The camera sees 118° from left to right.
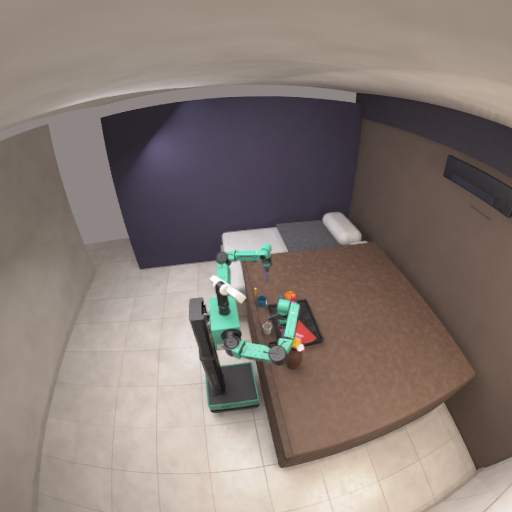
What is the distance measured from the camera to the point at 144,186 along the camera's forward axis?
287.9cm

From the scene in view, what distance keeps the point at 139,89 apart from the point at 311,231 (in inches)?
101.51

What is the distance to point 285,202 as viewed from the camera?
3387 millimetres

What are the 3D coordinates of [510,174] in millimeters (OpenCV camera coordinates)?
(1776, -569, 1019)

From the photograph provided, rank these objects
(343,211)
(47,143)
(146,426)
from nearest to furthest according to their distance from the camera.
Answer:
(146,426) < (47,143) < (343,211)

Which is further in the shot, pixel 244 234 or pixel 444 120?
pixel 244 234

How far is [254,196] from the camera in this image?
10.681 feet

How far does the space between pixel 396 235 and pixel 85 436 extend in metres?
3.972

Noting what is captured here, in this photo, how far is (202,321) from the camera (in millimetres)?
1293

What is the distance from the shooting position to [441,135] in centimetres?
159.8

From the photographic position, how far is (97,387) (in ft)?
6.610

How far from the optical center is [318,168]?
3.157 meters

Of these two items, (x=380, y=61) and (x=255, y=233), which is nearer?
(x=380, y=61)

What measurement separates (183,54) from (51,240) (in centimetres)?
305.8

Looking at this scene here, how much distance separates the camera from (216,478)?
1.436 meters

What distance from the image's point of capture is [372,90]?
5.827 ft

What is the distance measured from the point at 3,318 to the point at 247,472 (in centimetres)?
258.2

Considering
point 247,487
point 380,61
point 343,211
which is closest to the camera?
point 380,61

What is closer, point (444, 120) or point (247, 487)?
point (247, 487)

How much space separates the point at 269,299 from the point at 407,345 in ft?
3.924

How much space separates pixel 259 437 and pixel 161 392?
1032 mm

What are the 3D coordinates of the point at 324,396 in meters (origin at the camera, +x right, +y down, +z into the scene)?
(0.429, 0.879, 1.352)

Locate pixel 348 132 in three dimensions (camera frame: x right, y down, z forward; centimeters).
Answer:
(123.4, -164.8, 289.6)
